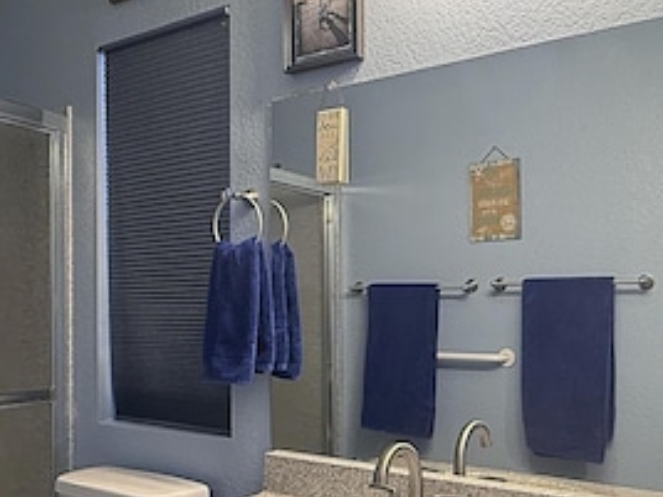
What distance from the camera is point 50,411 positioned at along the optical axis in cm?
244

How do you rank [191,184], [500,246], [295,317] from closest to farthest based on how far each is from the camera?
[500,246], [295,317], [191,184]

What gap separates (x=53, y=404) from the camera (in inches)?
96.2

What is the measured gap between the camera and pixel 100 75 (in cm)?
245

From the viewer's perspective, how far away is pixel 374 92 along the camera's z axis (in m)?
1.78

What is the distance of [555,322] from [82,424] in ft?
5.40

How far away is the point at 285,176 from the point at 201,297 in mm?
481

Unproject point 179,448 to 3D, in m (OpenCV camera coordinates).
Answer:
(-0.44, 0.59, 2.11)

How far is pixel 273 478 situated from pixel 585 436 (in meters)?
0.81

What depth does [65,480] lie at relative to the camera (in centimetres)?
208

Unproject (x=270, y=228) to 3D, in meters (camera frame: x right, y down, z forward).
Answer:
(-0.15, -0.04, 1.96)

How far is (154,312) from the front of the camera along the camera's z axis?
2.30 m

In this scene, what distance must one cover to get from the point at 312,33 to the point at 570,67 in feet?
2.22

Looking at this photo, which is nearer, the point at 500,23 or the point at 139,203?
the point at 500,23

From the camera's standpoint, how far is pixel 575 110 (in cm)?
148

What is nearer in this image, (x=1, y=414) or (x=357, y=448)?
(x=357, y=448)

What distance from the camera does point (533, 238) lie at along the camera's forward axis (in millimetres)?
1514

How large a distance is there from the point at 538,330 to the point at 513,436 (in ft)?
0.76

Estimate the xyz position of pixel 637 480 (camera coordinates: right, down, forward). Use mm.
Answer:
(583, 444, 1326)

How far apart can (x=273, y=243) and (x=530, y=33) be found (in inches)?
30.8

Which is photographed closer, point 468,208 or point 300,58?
point 468,208

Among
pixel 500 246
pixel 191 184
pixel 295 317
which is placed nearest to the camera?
pixel 500 246

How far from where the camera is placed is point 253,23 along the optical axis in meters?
2.05
